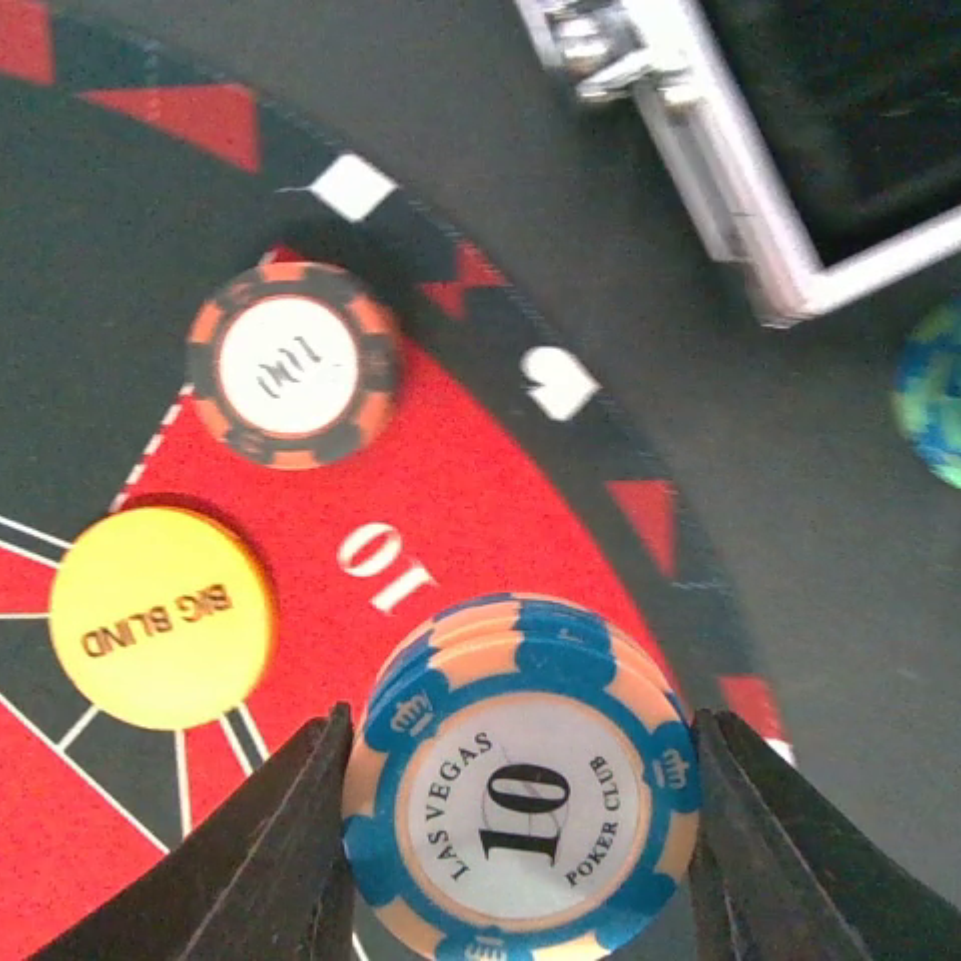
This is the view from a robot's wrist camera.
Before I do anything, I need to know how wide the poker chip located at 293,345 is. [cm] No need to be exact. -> 4 cm.
